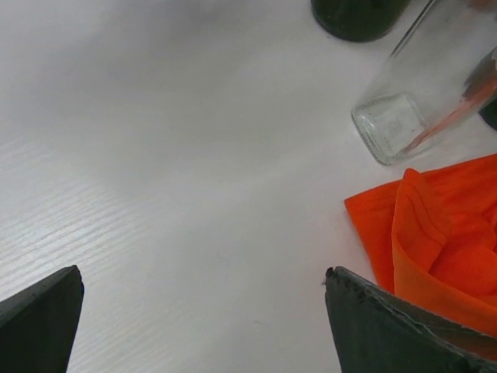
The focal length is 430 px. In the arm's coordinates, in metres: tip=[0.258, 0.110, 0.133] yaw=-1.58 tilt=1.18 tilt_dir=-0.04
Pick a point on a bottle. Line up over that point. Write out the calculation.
Bottle: pixel (355, 11)
Spot straight below the gripper: (187, 311)
Gap right in the picture ≈ 0.114 m
Gap up in the picture ≈ 0.208 m
Picture right, in the arm's axes = (cos(yaw), sin(yaw)) = (cos(-1.58), sin(-1.58)) = (-0.009, -1.000)
Picture up, in the arm's axes = (-sin(yaw), cos(yaw)) = (1.000, -0.009)
Move = gap right × picture right + gap up × picture up = 0.114 × (-0.009, -1.000) + 0.208 × (1.000, -0.009) = (0.207, -0.116) m
Target = tip + move = (0.258, 0.110) + (0.207, -0.116) = (0.465, -0.006) m
Distance to move = √(0.207² + (-0.116)²) = 0.237 m
Lined up before the move (within 0.02 m)? 0.237 ≥ 0.02, so no
